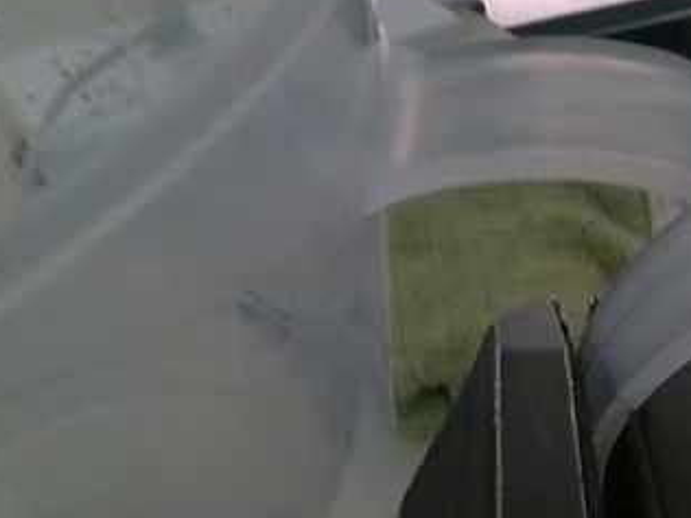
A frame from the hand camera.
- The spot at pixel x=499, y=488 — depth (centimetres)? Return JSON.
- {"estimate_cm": 6.2}
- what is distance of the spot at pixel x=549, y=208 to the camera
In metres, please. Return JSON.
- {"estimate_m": 0.285}
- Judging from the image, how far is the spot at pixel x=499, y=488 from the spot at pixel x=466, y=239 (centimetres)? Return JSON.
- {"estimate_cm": 21.9}
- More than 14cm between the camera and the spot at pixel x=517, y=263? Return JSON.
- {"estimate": true}
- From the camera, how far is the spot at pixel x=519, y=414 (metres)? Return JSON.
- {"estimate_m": 0.068}
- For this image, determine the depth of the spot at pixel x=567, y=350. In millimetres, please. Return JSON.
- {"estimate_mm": 73}
